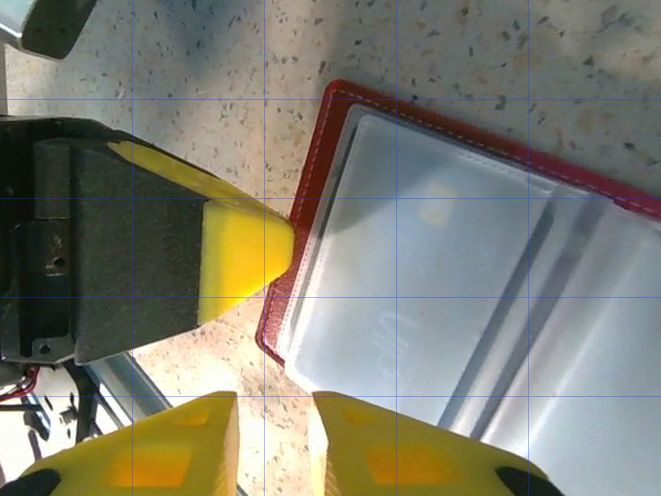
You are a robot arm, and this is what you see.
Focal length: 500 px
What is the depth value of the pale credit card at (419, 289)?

13.8 centimeters.

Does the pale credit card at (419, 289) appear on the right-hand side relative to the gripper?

Yes.

